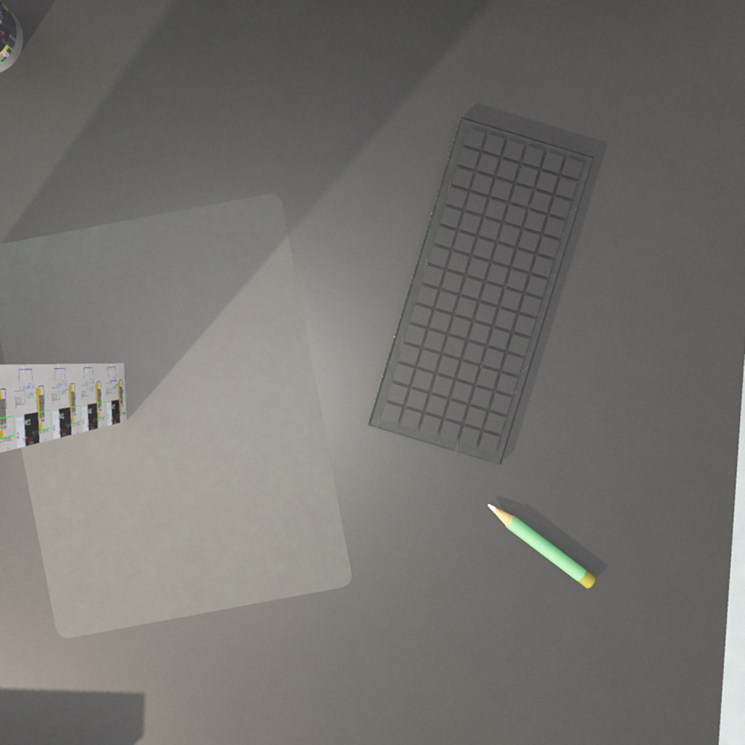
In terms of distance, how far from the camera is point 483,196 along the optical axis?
2.671ft

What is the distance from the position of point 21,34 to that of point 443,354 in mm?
498

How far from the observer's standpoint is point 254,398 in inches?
32.70

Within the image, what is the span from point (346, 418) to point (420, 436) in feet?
0.238

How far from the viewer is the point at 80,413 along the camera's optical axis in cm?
70.0

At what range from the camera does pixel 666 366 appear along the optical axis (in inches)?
32.70

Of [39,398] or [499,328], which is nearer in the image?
[39,398]

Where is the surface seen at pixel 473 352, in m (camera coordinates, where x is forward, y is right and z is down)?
(0.813, 0.094, -0.018)

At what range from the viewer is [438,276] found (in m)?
0.812

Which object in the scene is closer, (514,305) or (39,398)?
(39,398)

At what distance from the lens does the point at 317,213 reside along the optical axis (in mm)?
828

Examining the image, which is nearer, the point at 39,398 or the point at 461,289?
the point at 39,398

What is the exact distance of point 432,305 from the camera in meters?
0.813

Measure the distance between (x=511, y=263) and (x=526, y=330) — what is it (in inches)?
2.52

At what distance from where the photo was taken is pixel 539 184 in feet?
2.661

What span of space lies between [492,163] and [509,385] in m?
0.207

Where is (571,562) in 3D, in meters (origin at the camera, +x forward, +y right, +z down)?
(0.821, 0.187, 0.178)
